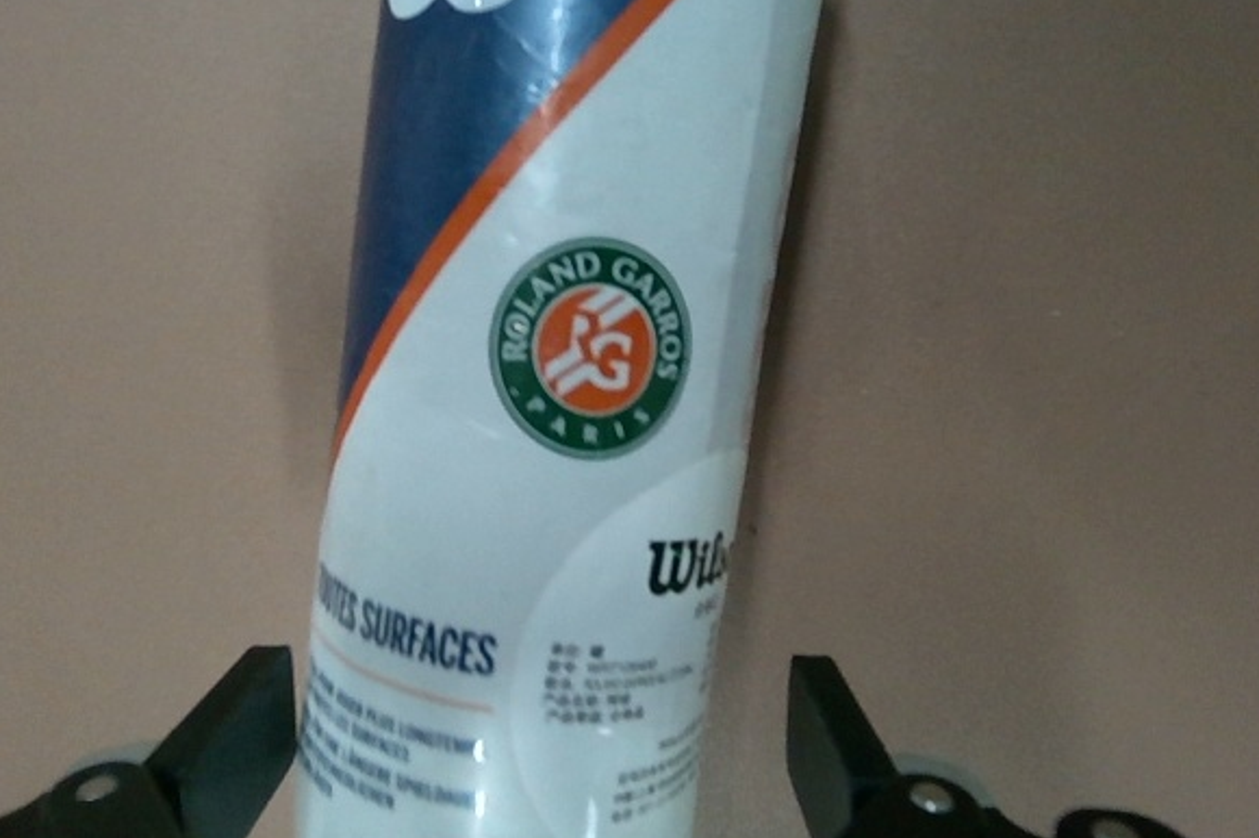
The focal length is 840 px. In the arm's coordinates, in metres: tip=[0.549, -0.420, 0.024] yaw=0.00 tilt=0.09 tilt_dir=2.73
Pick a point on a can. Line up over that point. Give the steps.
Can: at (595, 40)
Where the gripper would land: (542, 703)
Gap right in the image ≈ 0.017 m
Gap up in the image ≈ 0.108 m
Image right, in the arm's axes = (cos(yaw), sin(yaw)) = (cos(0.00), sin(0.00)) = (1.000, 0.000)
Image up, in the arm's axes = (-sin(yaw), cos(yaw)) = (0.000, 1.000)
Move = gap right × image right + gap up × image up = 0.017 × (1.000, 0.000) + 0.108 × (0.000, 1.000) = (0.017, 0.108) m
Target = tip + move = (0.549, -0.420) + (0.017, 0.108) = (0.566, -0.312) m
Distance to move = √(0.017² + 0.108²) = 0.109 m
Lined up before the move (within 0.02 m)? 0.109 ≥ 0.02, so no
